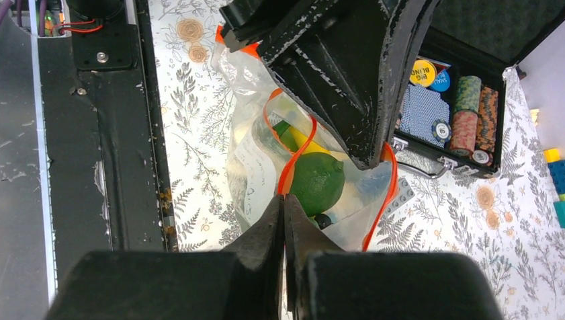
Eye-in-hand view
I'm trying to tell which is farther from the camera, point 418,60 or point 17,146.
point 418,60
Looking at this photo, what's the depth of point 450,131 (cm)?
49
Please tell me the depth of point 91,45 as seen from the camera. Answer in cm.
40
What distance separates point 418,60 from point 535,165 (cm)?
32
point 20,102 further than 91 centimetres from cam
No
I need the actual distance from point 470,216 to point 17,146, not the on-screen one. Answer in cm.
68
Camera distance of point 470,216 (cm)?
50
Depth of point 535,165 from the viewer (cm)?
56
